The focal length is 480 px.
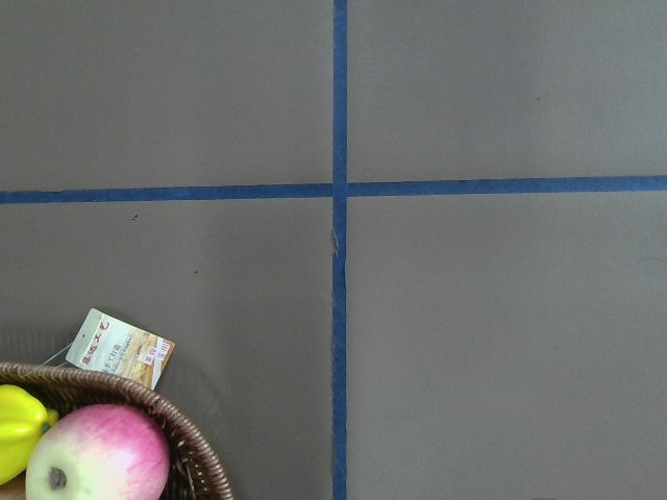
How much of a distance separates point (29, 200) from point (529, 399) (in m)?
0.408

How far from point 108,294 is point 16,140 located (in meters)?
0.148

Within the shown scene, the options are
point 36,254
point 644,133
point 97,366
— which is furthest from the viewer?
point 36,254

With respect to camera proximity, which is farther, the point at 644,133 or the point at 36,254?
the point at 36,254

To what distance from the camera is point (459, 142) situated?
34.2 cm

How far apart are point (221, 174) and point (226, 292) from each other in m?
0.089

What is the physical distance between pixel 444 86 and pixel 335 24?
93 mm

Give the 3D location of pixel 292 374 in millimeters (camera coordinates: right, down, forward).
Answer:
(-31, 93, 354)

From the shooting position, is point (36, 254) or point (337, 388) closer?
point (337, 388)

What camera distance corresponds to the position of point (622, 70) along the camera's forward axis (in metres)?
0.329

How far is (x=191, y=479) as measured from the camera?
1.154 ft

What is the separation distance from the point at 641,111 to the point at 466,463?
271 mm

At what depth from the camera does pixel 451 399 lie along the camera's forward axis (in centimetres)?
34.0

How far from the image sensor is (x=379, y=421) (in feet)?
1.135

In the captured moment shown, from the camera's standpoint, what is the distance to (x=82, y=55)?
381 millimetres

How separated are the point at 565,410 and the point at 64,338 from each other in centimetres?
37.6

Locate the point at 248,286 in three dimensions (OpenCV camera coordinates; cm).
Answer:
(-6.4, 2.9, 36.0)

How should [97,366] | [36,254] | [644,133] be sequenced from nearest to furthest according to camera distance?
[644,133] → [97,366] → [36,254]

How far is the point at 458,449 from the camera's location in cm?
33.9

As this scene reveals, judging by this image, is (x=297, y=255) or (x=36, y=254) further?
(x=36, y=254)

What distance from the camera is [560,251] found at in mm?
332

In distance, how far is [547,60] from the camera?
33.6cm

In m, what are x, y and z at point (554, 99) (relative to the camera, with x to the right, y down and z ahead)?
(0.153, -0.104, 0.335)
